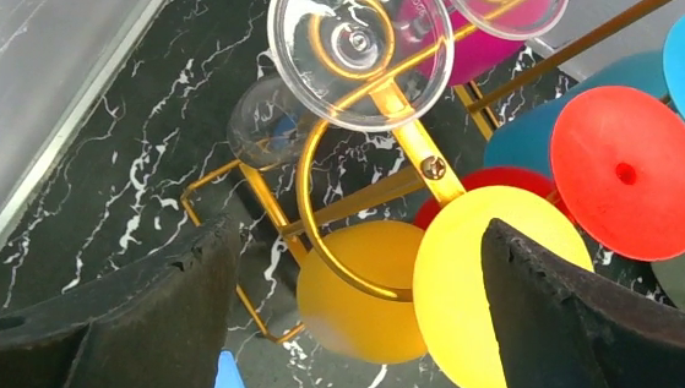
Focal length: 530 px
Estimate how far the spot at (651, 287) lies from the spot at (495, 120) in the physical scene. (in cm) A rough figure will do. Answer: I'd say 29 cm.
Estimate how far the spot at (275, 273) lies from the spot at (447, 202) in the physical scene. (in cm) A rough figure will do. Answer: I'd say 34 cm.
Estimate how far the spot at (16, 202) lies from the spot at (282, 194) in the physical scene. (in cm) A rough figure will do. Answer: I'd say 22 cm.
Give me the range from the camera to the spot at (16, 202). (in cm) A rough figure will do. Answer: I'd estimate 45 cm.
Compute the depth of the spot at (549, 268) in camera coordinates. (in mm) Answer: The spot at (549, 268) sits about 98 mm away.
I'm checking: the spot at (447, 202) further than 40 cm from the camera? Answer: No
